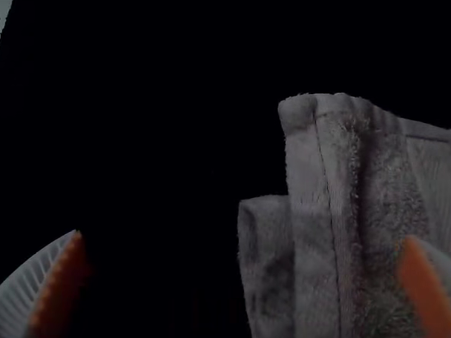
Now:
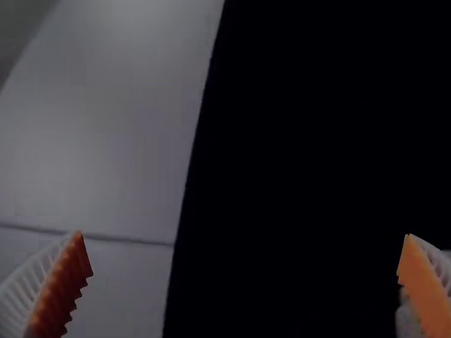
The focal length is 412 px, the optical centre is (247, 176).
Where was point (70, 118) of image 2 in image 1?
out of view
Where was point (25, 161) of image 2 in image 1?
out of view
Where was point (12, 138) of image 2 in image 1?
out of view
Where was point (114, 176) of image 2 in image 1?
out of view
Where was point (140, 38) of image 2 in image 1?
out of view
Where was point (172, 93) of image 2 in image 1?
out of view
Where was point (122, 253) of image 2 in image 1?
out of view
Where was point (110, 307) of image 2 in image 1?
out of view
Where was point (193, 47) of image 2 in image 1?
out of view
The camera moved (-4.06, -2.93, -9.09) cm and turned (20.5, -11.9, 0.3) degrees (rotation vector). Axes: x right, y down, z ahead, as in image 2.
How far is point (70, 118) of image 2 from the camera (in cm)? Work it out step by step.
Match in image 1: out of view, so can't triangulate
Depth by eye ≈ 34.3 cm
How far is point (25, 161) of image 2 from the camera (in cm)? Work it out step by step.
Match in image 1: out of view, so can't triangulate
Depth by eye ≈ 31.9 cm
